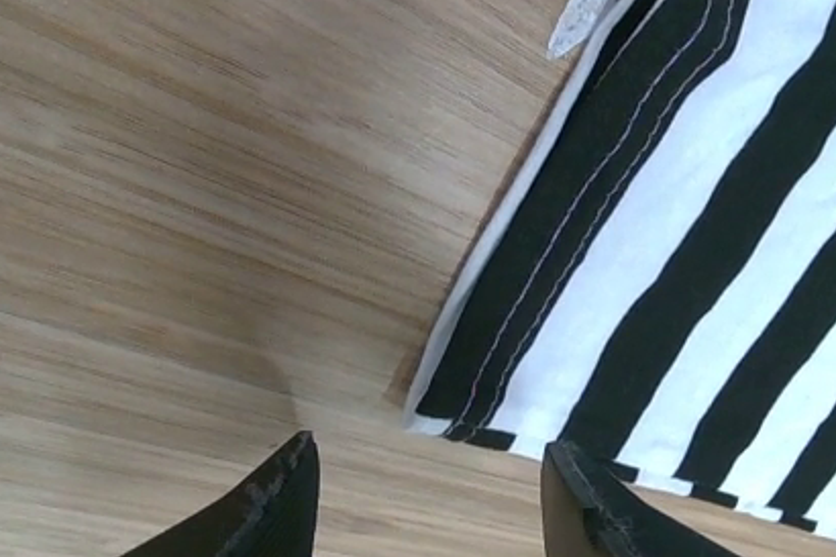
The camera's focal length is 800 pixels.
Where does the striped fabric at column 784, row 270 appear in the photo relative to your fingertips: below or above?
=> above
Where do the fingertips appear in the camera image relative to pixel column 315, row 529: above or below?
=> above
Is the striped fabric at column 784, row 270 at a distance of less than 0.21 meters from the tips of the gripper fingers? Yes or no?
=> yes
